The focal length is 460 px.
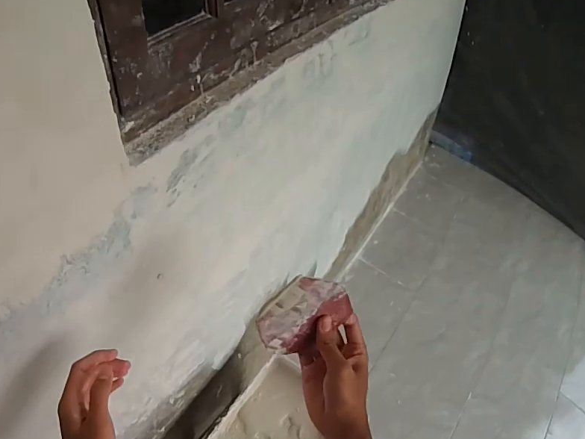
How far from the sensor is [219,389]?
117.9cm

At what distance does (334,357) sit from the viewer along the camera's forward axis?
1.525 ft

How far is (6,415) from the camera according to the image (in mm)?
433

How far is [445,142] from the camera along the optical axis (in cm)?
263.2

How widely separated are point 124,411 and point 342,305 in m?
0.49

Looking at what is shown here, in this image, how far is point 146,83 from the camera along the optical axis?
47.1 centimetres

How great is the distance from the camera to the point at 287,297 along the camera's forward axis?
440mm

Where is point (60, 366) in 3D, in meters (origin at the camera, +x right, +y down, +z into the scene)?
(-0.283, 0.179, 0.491)

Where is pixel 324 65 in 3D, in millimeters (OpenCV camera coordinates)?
(68, -271, 783)

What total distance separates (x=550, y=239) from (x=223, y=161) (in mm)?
2415

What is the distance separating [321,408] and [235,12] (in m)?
0.49

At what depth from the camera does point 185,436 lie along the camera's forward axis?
1154 millimetres

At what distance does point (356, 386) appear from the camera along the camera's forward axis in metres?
0.46

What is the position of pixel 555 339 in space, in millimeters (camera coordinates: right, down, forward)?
(1336, 492, 1938)

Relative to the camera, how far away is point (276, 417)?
1016mm
